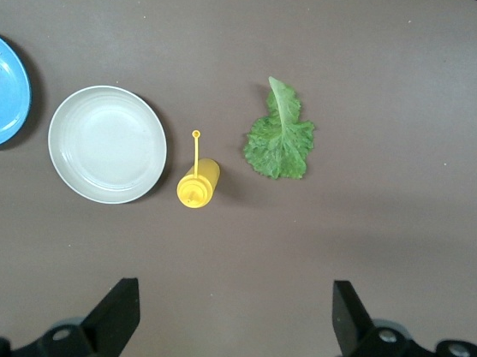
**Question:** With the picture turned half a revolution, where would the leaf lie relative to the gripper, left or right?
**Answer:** Left.

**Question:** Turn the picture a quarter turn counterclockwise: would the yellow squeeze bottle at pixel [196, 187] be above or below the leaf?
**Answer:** Below.

